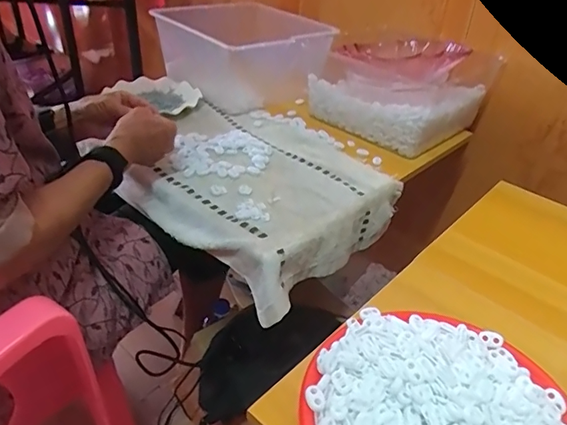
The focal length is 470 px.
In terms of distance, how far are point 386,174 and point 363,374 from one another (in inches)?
15.96

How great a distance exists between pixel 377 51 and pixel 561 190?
1.427 ft

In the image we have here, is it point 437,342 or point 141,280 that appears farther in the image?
point 141,280

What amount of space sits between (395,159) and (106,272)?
1.590 ft

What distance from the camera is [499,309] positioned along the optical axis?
55.5 cm

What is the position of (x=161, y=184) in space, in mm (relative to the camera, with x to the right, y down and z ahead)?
(-179, -41, 691)

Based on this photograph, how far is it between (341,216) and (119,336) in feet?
1.139

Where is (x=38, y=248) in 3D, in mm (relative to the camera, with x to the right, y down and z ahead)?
(-250, 36, 482)

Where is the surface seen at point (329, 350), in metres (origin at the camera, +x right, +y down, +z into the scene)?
(0.043, 0.127, 0.435)

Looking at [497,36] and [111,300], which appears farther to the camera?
[497,36]

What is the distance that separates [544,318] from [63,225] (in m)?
0.554

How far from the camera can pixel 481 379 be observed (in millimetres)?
418

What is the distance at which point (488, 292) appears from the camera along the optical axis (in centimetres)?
56.7

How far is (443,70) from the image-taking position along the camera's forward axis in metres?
0.820

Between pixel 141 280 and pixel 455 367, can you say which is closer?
pixel 455 367

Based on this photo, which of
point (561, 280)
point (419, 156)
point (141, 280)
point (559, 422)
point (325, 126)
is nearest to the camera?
point (559, 422)

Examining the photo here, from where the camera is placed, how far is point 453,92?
85.1cm

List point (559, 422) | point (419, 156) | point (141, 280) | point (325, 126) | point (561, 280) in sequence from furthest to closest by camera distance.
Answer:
point (325, 126) > point (419, 156) > point (141, 280) > point (561, 280) > point (559, 422)

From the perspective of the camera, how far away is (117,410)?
0.710 meters

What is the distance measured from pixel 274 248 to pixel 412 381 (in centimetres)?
23.6

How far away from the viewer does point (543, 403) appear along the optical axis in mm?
410

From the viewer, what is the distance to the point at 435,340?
44.7 centimetres

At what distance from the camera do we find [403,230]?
3.530 ft
